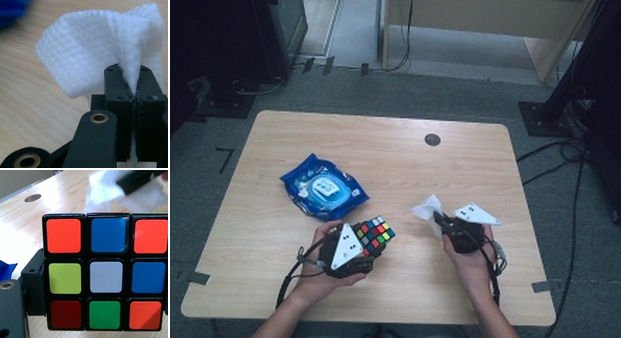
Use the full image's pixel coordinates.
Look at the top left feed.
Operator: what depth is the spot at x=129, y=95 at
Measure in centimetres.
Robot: 8.1 cm
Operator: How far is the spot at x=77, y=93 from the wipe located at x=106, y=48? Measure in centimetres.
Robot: 3.8 cm
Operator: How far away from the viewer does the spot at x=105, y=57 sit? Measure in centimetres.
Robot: 11.3 cm
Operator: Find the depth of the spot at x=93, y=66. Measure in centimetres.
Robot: 12.1 cm
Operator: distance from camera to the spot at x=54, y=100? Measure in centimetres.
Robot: 19.5 cm
